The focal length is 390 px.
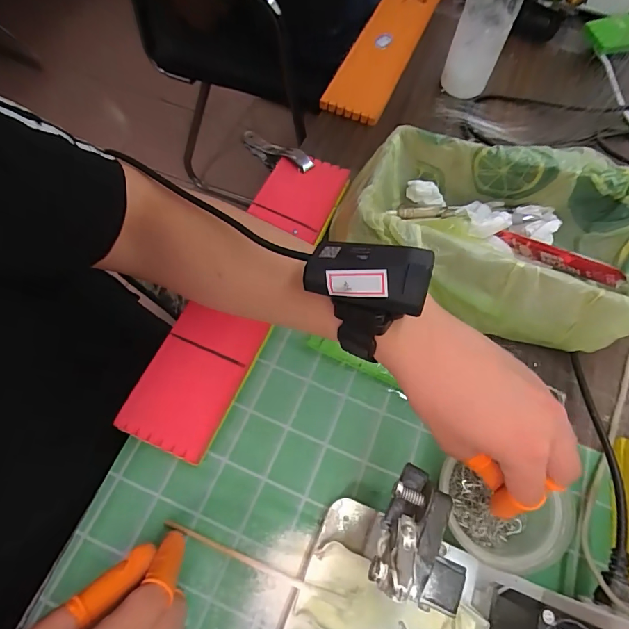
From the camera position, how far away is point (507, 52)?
0.57m

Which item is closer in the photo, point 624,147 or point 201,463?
point 201,463

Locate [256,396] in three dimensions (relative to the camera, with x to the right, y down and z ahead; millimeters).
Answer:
(-55, 78, 374)

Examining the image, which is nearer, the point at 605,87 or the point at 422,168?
the point at 422,168

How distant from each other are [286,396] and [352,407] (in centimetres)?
6.4

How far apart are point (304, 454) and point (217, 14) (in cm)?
93.1

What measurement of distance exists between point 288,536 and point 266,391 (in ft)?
0.41

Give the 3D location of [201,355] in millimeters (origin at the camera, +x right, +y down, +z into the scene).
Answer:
(-103, 38, 362)

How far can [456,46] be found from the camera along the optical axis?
19.55 inches

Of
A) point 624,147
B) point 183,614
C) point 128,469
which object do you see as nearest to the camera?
point 183,614

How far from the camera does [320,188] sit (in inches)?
18.37

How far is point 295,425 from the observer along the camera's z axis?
0.36m

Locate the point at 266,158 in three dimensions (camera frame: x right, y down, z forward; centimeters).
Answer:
(-6.0, -19.6, 50.2)

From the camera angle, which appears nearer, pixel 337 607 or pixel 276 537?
pixel 337 607

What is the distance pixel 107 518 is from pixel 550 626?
0.32m

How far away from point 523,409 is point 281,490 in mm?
215

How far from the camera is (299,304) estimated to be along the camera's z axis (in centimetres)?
26.6

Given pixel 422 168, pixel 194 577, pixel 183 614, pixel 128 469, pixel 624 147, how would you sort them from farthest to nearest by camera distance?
pixel 624 147
pixel 422 168
pixel 128 469
pixel 194 577
pixel 183 614

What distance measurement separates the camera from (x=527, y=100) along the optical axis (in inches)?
22.02

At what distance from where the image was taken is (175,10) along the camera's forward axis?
0.90 meters

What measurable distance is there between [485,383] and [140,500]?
29.4 centimetres

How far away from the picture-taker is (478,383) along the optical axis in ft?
0.73

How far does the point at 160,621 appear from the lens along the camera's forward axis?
239mm
